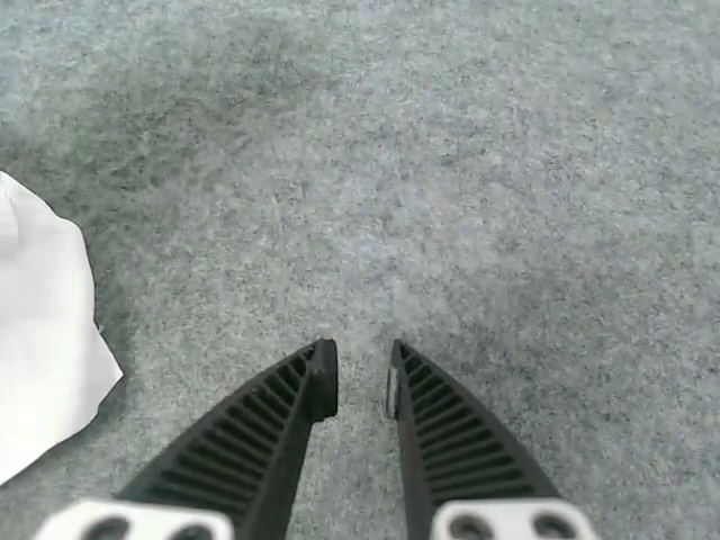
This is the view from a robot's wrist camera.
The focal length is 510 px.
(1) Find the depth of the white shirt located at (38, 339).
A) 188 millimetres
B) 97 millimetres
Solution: A)
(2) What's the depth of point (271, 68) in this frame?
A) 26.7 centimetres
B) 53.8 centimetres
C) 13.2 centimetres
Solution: A)
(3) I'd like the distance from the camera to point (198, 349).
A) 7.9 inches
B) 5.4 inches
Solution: A)
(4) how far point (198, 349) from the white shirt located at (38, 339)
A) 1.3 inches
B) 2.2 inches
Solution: B)
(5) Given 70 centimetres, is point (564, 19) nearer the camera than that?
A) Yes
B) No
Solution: A)
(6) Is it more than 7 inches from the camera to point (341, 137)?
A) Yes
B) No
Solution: A)
